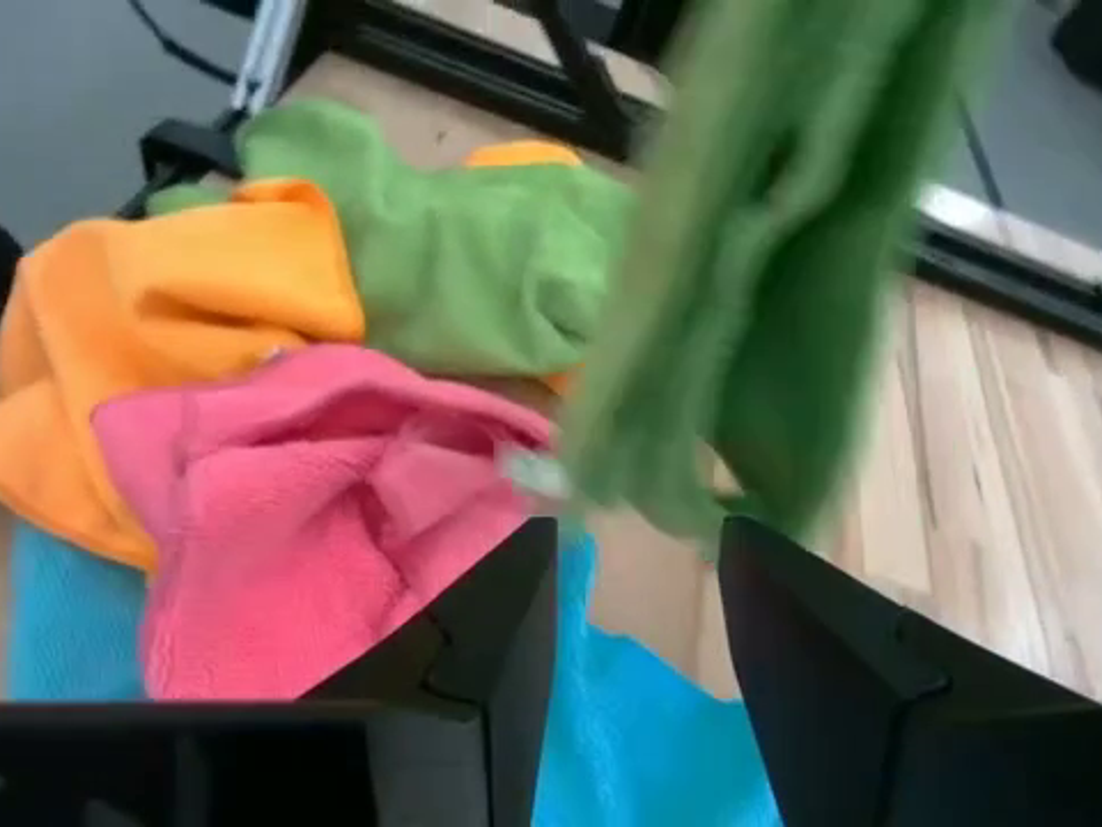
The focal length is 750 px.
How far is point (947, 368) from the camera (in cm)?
55.0
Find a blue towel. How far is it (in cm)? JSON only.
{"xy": [76, 593], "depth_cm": 26.3}
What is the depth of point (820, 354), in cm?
14.5
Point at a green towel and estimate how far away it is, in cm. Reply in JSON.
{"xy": [480, 244], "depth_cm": 38.5}
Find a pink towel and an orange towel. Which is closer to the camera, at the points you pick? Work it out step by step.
Pink towel: pixel (317, 492), depth ≈ 24.4 cm
Orange towel: pixel (159, 302), depth ≈ 31.8 cm
Compare the depths: 24.4 < 31.8
Answer: pink towel
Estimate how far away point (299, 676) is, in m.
0.23
